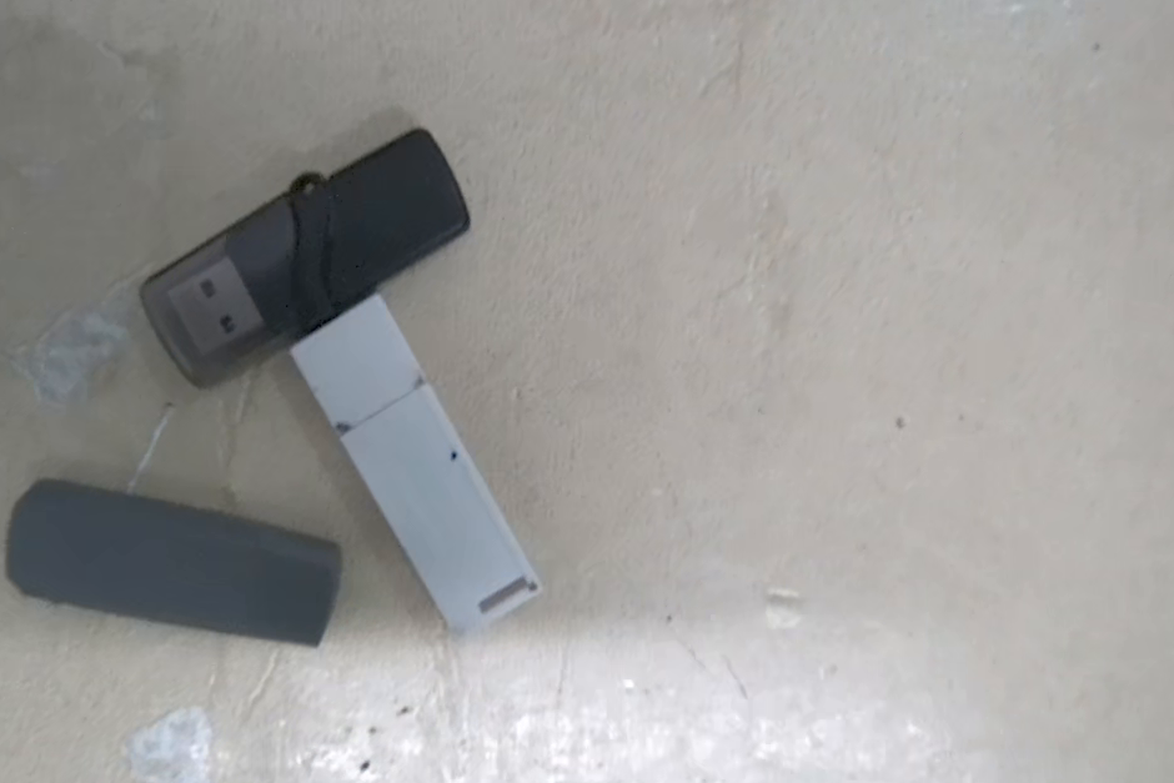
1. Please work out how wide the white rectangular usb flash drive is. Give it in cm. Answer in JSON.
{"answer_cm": 1.7}
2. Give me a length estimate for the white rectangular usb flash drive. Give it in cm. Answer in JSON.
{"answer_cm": 5.5}
